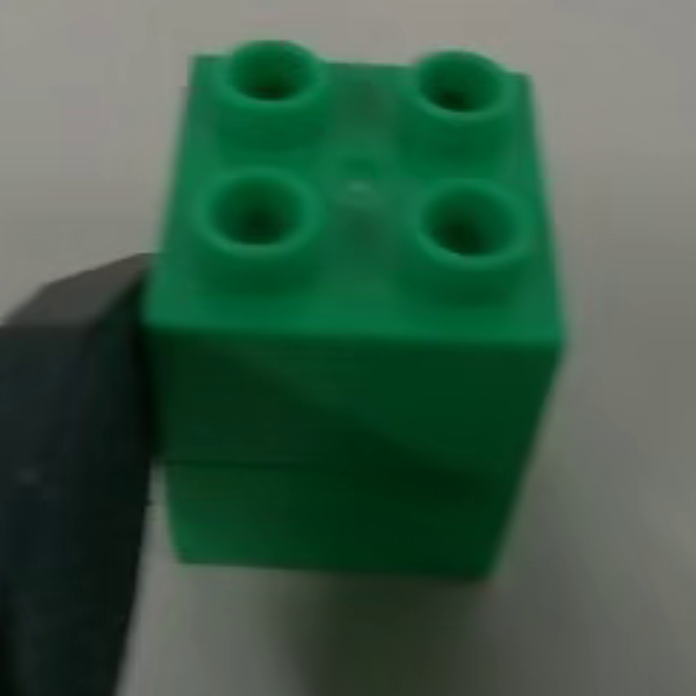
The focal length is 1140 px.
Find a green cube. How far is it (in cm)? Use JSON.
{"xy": [358, 306], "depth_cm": 8.2}
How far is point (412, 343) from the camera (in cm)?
8.1
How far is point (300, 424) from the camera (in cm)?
8.8
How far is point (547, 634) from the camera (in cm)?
10.1
